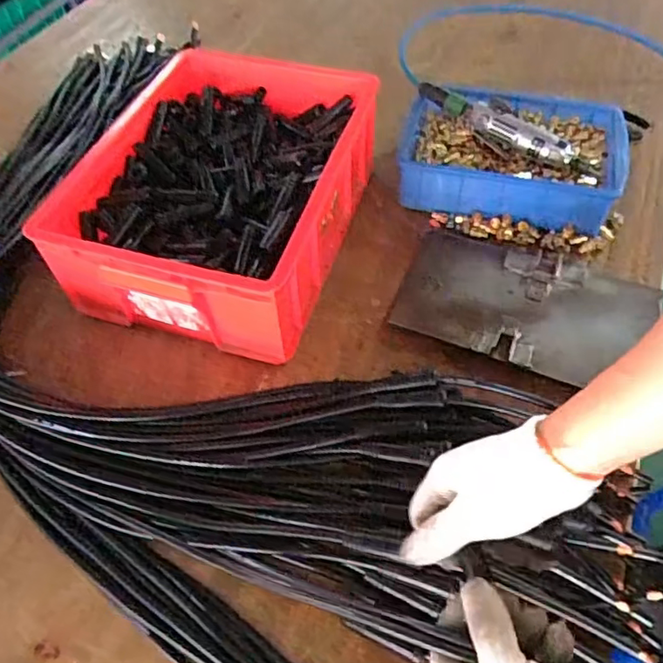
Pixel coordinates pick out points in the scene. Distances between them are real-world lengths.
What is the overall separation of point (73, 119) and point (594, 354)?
87.0cm

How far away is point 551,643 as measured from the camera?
15.14 inches

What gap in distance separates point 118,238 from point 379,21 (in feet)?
2.79

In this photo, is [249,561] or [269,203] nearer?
[249,561]

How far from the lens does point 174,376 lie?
2.281 feet

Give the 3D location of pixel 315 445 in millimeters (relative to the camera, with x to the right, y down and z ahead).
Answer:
(-17, 117, 607)

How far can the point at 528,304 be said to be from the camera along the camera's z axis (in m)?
0.72

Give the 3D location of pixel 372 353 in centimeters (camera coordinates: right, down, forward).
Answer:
(4.8, 2.6, 70.0)

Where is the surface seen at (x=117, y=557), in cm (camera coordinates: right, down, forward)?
(-19.8, 21.0, 54.7)

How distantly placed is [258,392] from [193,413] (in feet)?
0.25

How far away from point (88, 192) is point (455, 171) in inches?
18.20

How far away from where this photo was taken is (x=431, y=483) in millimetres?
453

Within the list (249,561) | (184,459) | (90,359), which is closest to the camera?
(249,561)

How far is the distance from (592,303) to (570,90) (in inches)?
22.20

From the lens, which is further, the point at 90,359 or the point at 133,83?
the point at 133,83

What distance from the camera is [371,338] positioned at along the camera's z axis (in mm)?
715

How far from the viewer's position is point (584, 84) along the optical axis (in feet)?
3.67

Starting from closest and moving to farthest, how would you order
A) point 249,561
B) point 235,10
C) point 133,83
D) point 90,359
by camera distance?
point 249,561
point 90,359
point 133,83
point 235,10

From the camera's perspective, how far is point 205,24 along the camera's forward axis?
117.8cm

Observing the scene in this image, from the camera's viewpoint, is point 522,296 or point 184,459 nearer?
point 184,459

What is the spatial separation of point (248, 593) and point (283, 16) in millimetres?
1145

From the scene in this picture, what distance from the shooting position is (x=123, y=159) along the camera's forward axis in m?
0.75

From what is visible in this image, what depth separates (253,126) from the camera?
2.626 ft
